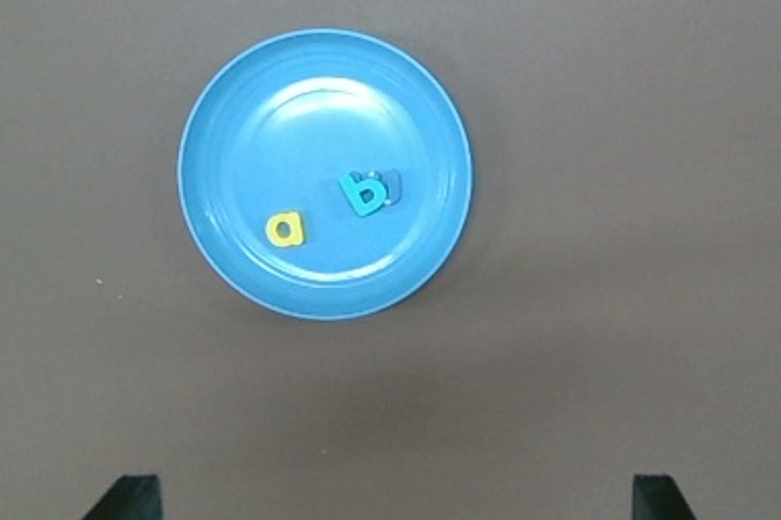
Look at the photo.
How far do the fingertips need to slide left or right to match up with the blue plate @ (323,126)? left by 7.8 cm
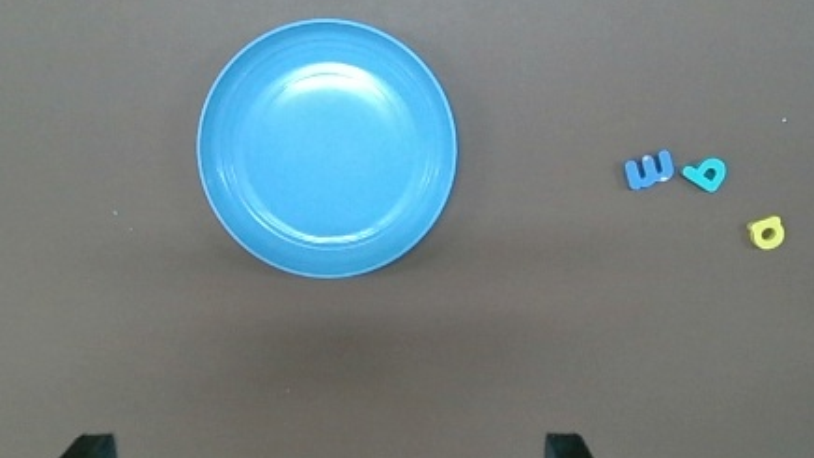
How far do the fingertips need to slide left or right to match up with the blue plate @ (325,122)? left by 3.2 cm
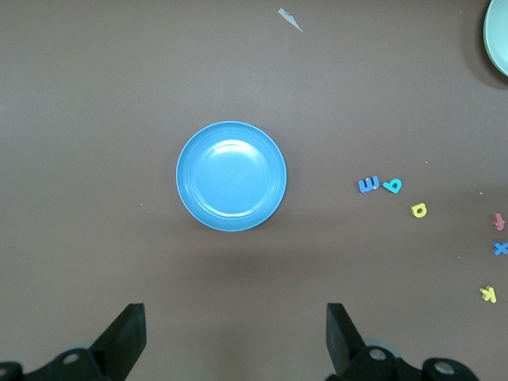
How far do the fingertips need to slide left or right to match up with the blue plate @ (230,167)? left by 3.8 cm
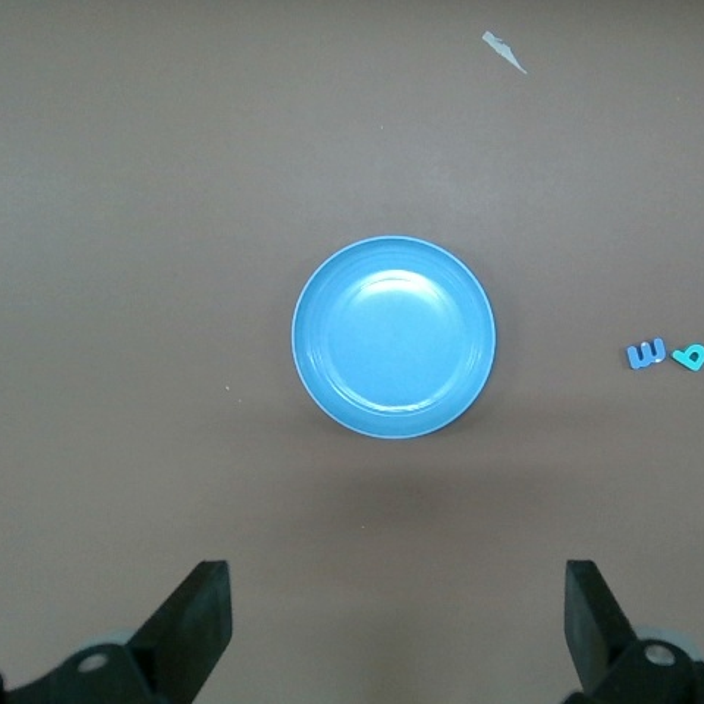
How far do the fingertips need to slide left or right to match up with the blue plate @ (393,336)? left by 3.2 cm
